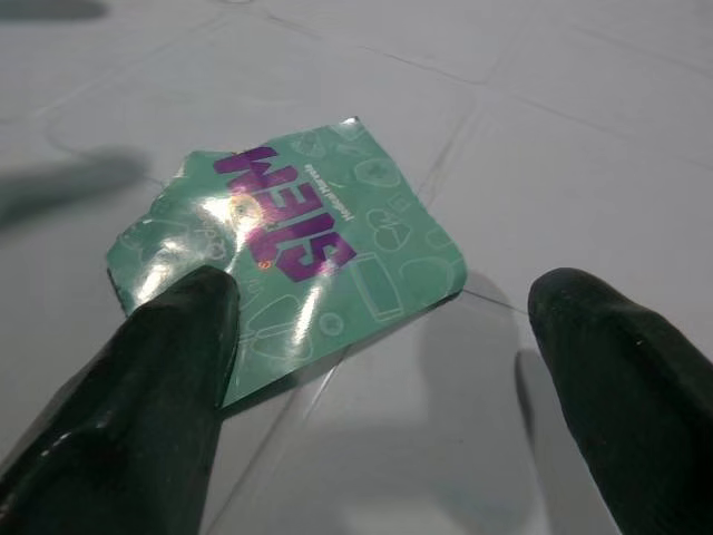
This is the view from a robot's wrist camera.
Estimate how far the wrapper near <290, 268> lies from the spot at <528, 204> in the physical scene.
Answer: around 3.1 in
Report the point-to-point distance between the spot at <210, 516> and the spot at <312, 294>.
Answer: around 1.9 in
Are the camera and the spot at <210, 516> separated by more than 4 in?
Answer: nope
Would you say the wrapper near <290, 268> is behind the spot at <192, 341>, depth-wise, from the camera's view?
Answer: yep
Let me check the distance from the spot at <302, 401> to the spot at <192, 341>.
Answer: around 1.3 in
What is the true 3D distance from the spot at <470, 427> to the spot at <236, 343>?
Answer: around 2.1 in
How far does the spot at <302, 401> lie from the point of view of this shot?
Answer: around 3.8 in
